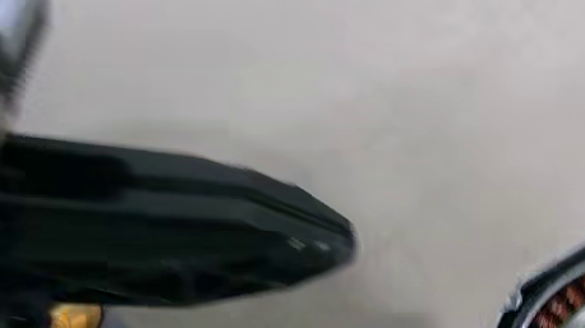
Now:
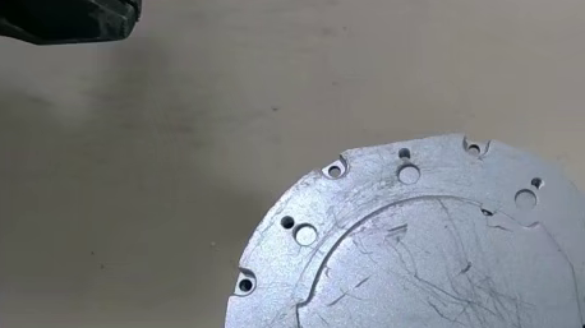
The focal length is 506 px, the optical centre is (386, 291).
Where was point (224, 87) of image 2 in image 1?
[383, 301]
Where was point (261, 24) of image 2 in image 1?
[389, 240]
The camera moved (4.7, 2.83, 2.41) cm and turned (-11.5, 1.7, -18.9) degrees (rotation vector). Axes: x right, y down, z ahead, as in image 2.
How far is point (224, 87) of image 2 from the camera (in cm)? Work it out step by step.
In image 1: (383, 301)
Lens distortion: small
Without the rotation = (383, 301) rotated by (11.5, -1.7, 18.9) degrees = (382, 196)
Disparity in x = 382 − 224 = 158 px
Pixels from centre = 382 − 386 = -4 px
Depth = (focal length × move right − pixels from centre × move ahead) ÷ disparity = (506 × 4.7 − (-4) × 2.41) ÷ 158 = (2378.2 − (-9.64)) ÷ 158 = 2387.84 ÷ 158 = 15.1 cm
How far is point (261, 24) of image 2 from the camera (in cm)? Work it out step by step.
In image 1: (389, 240)
Lens distortion: small
Without the rotation = (389, 240) rotated by (11.5, -1.7, 18.9) degrees = (408, 137)
Disparity in x = 408 − 261 = 147 px
Pixels from centre = 408 − 386 = 22 px
Depth = (focal length × move right − pixels from centre × move ahead) ÷ disparity = (506 × 4.7 − 22 × 2.41) ÷ 147 = (2378.2 − 53.02) ÷ 147 = 2325.18 ÷ 147 = 15.8 cm
